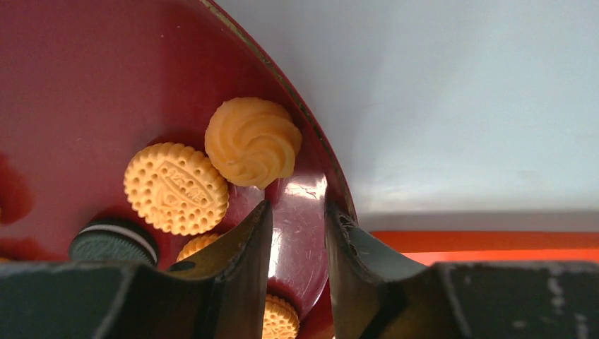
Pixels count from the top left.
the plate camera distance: 121 millimetres
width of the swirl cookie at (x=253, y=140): 35 millimetres
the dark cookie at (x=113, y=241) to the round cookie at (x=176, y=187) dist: 48 millimetres
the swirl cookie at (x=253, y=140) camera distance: 112 millimetres
